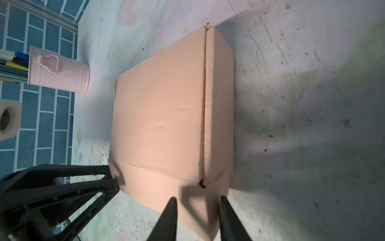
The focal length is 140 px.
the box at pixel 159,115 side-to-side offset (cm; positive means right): -3.1
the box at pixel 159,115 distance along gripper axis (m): 0.045
